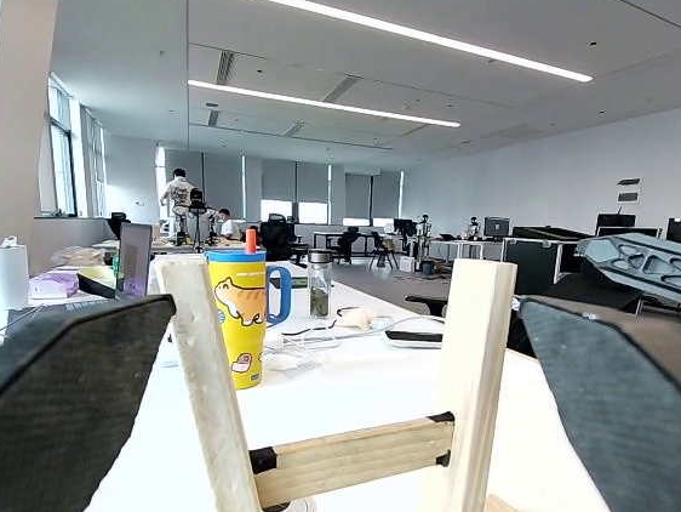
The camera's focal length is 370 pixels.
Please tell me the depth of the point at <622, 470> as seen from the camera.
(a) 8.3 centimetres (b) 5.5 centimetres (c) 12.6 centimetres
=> b
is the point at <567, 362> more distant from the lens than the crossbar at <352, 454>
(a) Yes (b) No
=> b
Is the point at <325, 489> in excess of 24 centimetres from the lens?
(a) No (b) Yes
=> a
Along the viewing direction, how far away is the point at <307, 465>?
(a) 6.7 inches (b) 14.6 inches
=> a
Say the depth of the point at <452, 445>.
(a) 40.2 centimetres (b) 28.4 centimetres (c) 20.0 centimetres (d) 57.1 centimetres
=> c
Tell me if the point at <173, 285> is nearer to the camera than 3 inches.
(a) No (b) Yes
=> a
